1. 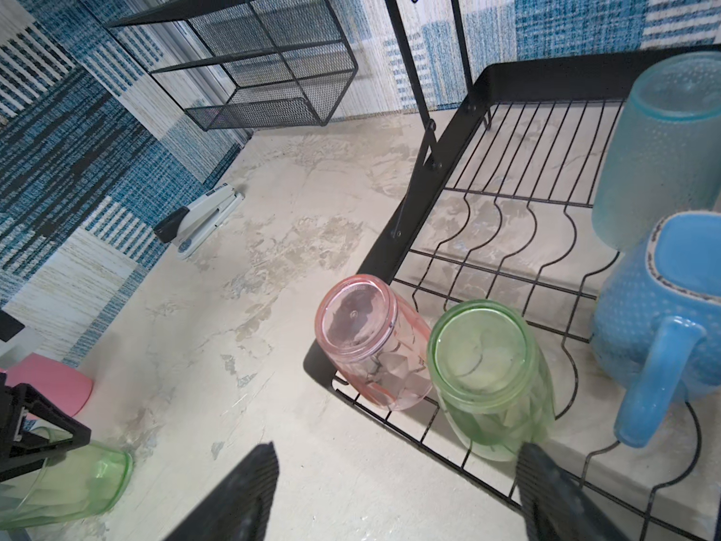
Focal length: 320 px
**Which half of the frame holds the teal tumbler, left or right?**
right

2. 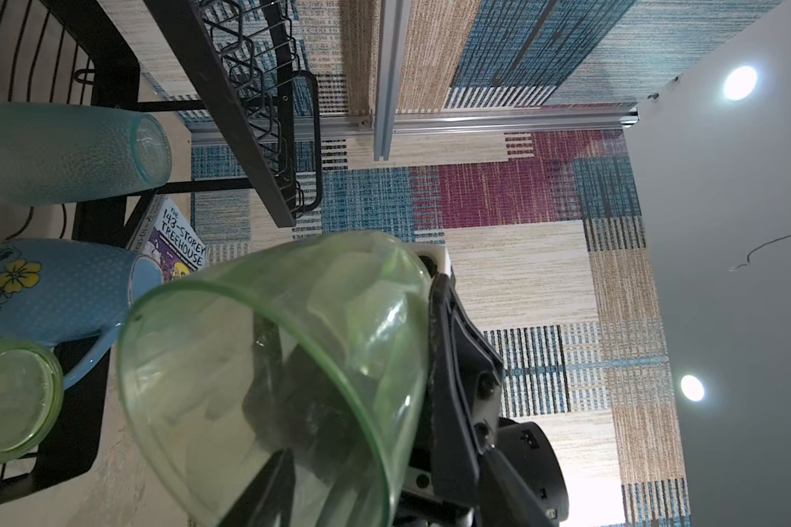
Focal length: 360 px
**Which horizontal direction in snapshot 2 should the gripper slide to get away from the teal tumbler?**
right

